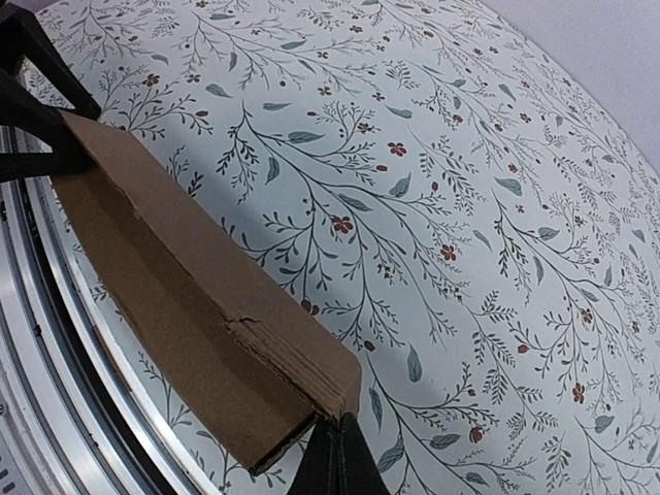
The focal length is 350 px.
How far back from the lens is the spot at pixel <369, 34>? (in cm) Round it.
38
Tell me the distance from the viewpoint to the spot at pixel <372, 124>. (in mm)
314
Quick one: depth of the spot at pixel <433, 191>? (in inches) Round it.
12
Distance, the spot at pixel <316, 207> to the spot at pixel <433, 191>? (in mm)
105
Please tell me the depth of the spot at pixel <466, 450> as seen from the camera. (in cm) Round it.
21
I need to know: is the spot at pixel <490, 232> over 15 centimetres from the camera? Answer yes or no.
Yes.
